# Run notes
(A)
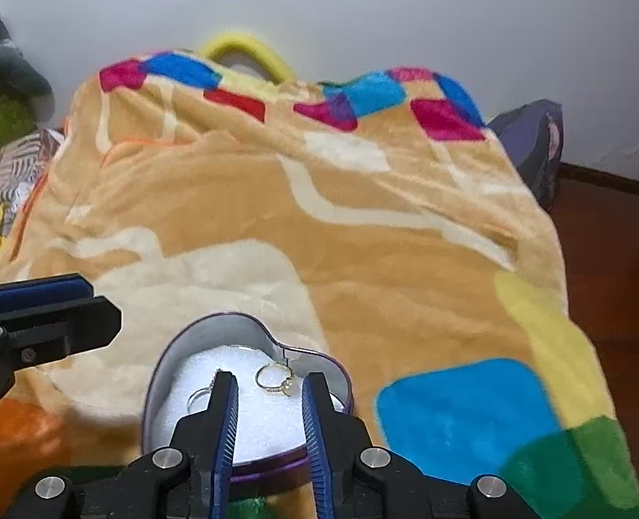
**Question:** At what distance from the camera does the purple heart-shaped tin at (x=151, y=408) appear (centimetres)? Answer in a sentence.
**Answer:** From where the picture was taken, the purple heart-shaped tin at (x=151, y=408) is about 15.7 centimeters away.

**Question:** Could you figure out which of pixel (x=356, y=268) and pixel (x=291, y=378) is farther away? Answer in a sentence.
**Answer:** Of pixel (x=356, y=268) and pixel (x=291, y=378), the one farther from the camera is pixel (x=356, y=268).

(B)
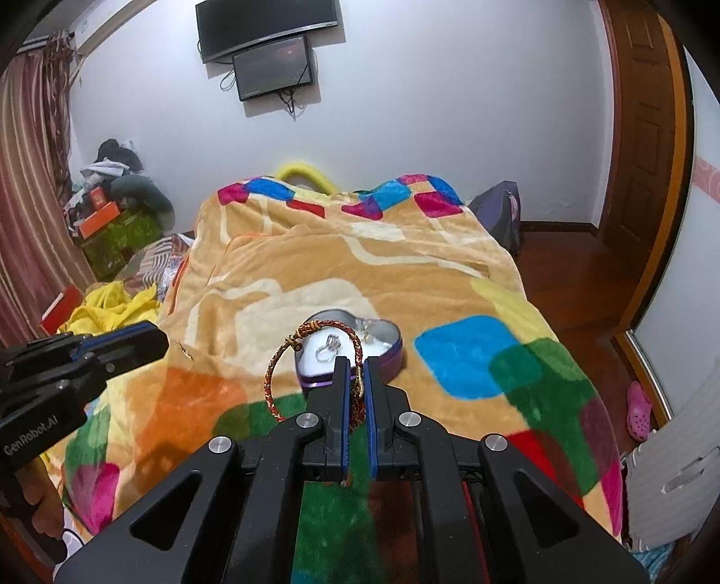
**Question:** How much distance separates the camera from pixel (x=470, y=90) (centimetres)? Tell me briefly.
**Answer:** The camera sees pixel (x=470, y=90) at a depth of 105.5 centimeters.

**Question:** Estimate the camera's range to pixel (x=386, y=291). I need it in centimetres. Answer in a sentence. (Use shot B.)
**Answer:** From where the picture was taken, pixel (x=386, y=291) is about 34.8 centimeters away.

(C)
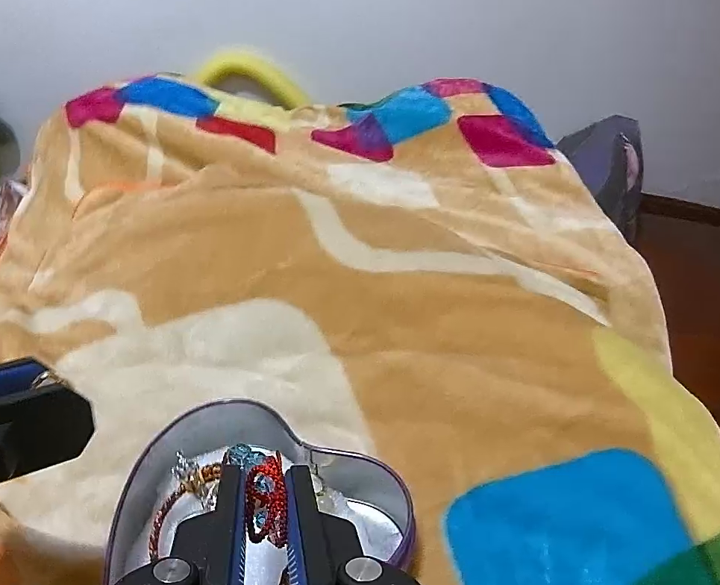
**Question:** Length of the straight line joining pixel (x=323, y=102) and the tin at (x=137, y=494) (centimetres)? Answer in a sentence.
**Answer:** Going straight from pixel (x=323, y=102) to the tin at (x=137, y=494) covers 137.3 centimeters.

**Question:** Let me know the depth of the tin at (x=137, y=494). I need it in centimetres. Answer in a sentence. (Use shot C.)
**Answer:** From where the picture was taken, the tin at (x=137, y=494) is about 13.6 centimeters away.

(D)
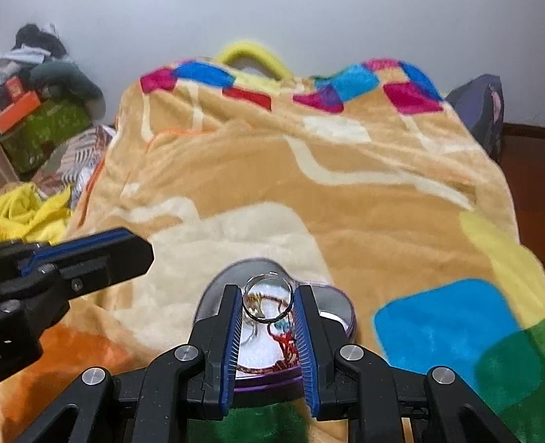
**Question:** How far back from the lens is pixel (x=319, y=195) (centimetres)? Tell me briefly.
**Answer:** Pixel (x=319, y=195) is at a depth of 28.4 centimeters.

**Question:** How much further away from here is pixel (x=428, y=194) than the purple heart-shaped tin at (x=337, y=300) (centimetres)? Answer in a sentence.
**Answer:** Depth-wise, pixel (x=428, y=194) exceeds the purple heart-shaped tin at (x=337, y=300) by 9.5 centimeters.

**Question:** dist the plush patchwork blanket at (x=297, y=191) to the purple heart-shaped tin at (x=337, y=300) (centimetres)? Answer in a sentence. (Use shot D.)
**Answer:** Going straight from the plush patchwork blanket at (x=297, y=191) to the purple heart-shaped tin at (x=337, y=300) covers 13.8 centimeters.

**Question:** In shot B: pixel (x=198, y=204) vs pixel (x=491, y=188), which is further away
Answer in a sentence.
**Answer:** Ranking pixel (x=198, y=204) and pixel (x=491, y=188) by depth, the farther comes out as pixel (x=198, y=204).

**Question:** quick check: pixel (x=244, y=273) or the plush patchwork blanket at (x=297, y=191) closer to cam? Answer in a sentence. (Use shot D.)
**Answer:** Between pixel (x=244, y=273) and the plush patchwork blanket at (x=297, y=191), the one closer to the camera is pixel (x=244, y=273).

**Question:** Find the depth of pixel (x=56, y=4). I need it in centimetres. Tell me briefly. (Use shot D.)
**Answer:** In camera coordinates, pixel (x=56, y=4) has a depth of 105.3 centimeters.

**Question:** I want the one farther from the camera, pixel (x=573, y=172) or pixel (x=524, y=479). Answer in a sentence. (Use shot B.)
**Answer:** Between pixel (x=573, y=172) and pixel (x=524, y=479), the one lying at greater depth is pixel (x=573, y=172).

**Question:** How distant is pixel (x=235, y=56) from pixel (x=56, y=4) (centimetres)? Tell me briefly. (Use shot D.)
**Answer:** The estimated distance from pixel (x=235, y=56) to pixel (x=56, y=4) is 117.0 centimeters.

